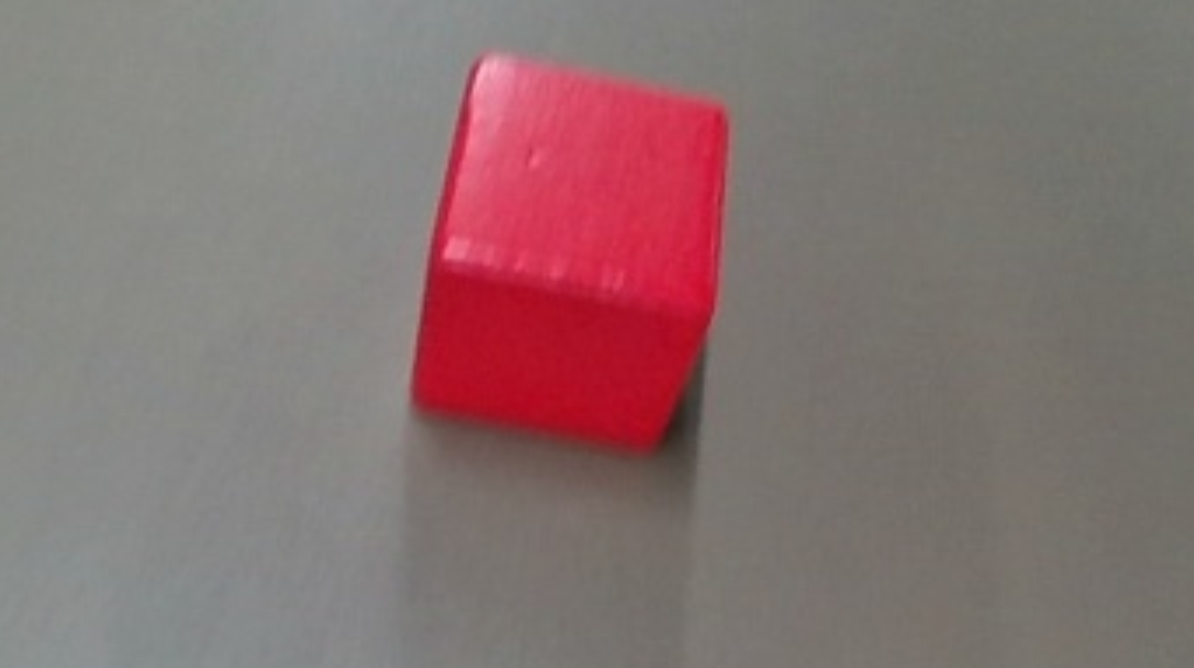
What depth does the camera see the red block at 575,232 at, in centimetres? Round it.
about 23 cm
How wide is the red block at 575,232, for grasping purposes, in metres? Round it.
about 0.05 m
